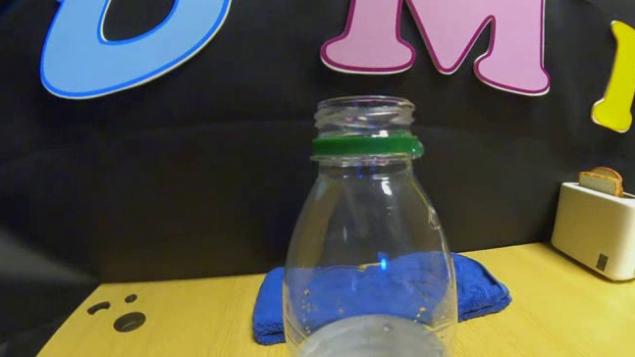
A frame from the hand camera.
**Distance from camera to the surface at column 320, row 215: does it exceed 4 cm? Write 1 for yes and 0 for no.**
1

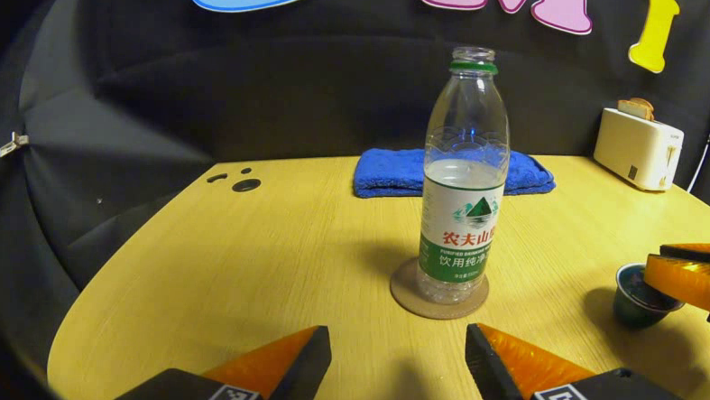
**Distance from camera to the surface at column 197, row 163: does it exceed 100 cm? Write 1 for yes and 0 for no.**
0

